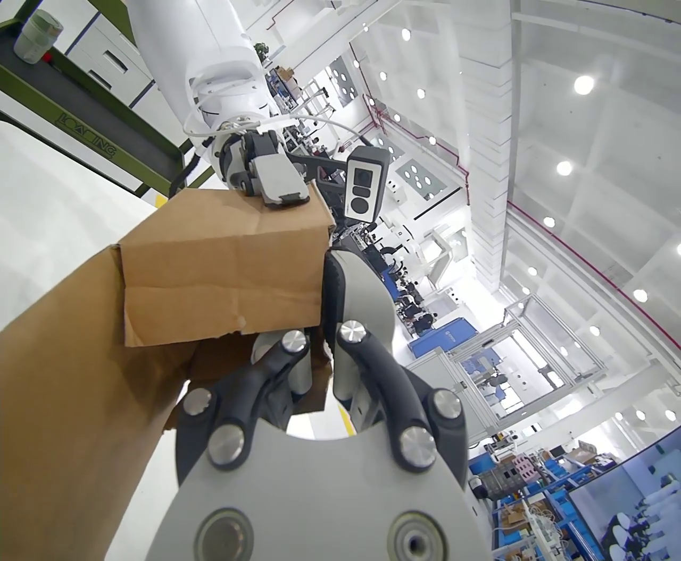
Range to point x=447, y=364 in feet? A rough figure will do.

9 ft

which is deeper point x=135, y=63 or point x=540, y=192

point x=540, y=192

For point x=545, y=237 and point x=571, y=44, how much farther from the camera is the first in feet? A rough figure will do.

6 ft

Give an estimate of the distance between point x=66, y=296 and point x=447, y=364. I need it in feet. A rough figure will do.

11 ft

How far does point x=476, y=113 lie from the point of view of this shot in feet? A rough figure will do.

13 ft

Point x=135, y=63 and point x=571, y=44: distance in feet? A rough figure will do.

14 ft

